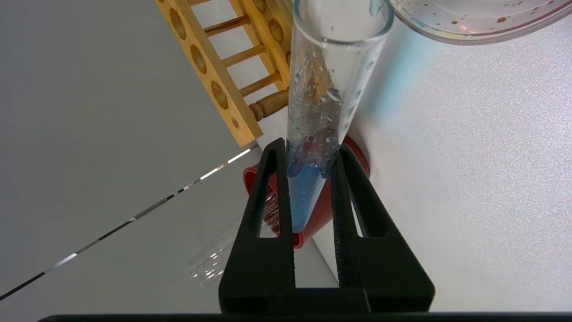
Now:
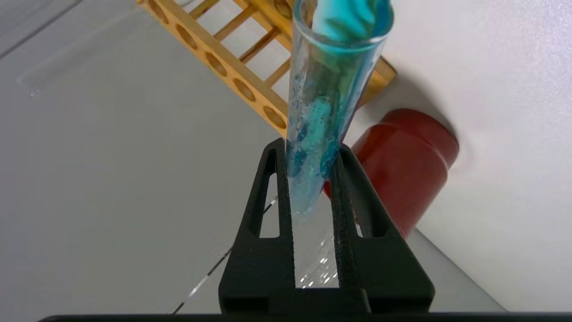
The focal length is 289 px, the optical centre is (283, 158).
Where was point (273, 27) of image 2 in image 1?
[244, 14]
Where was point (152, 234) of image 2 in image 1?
[43, 180]
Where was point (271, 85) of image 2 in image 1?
[227, 66]
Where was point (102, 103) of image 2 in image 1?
[26, 19]
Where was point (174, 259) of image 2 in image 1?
[62, 214]
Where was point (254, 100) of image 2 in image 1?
[204, 72]
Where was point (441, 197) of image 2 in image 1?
hidden
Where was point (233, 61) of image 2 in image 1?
[196, 28]
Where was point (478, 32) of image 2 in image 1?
[407, 82]
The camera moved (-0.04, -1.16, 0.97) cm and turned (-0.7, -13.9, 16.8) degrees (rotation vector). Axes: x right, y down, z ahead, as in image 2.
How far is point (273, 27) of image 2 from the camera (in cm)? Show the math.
Match in image 1: (244, 14)
Lens distortion: small
Corrected for the turn = (244, 14) rotated by (0.7, 13.9, -16.8) degrees = (273, 20)
Parallax in y = 20 - 27 = -7 px, too small to triangulate
Estimated depth: about 25.3 cm
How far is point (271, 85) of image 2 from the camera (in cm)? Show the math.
Match in image 1: (227, 66)
Lens distortion: small
Corrected for the turn = (227, 66) rotated by (0.7, 13.9, -16.8) degrees = (273, 74)
Parallax in y = 74 - 85 = -11 px
Pixels from centre = 74 - 158 = -84 px
Depth = (focal length * move down - pixels from centre * move ahead) / parallax = (289 * (-1.16) - (-84) * 0.97) / (-11) = (-335.24 - (-81.48)) / (-11) = -253.76 / (-11) = 23.1 cm
